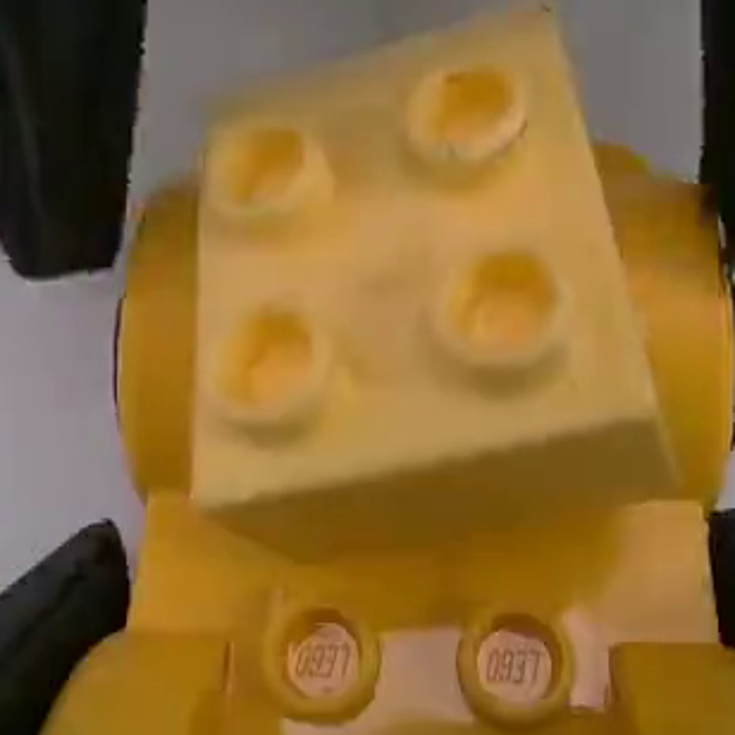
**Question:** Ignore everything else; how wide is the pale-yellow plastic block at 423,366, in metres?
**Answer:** 0.030

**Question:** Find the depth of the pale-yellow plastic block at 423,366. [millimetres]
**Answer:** 63

